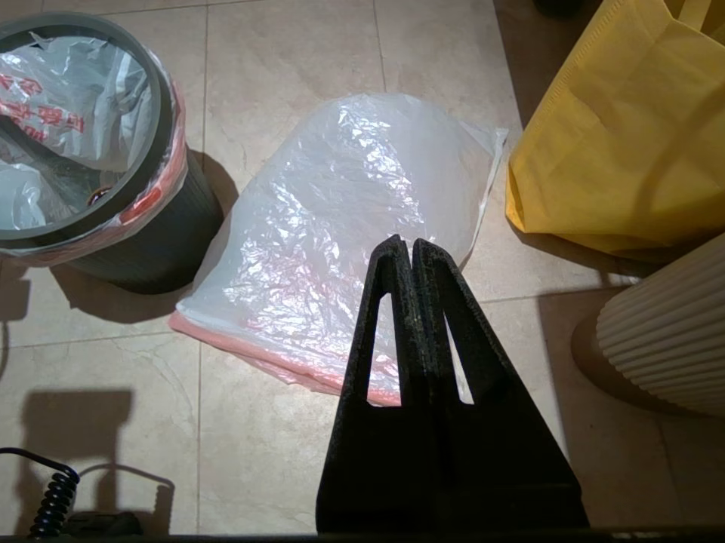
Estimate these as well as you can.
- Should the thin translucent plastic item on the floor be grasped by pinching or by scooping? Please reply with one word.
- Pinching
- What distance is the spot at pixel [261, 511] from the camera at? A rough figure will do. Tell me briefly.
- Close to 60 centimeters.
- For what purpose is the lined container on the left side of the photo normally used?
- It is normally used for collecting household rubbish.
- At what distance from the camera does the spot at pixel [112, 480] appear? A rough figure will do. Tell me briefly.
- Roughly 62 centimeters from the viewpoint.
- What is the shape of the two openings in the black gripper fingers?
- Long, narrow and tapering
